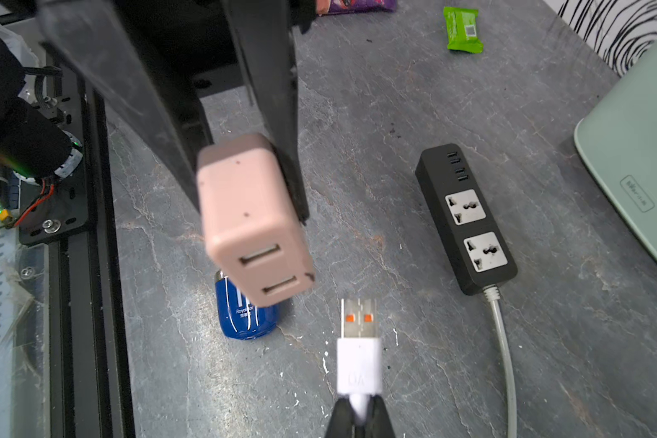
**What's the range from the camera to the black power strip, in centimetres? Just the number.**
29.3

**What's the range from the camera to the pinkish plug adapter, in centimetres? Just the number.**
7.8

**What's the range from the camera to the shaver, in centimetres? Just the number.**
25.4

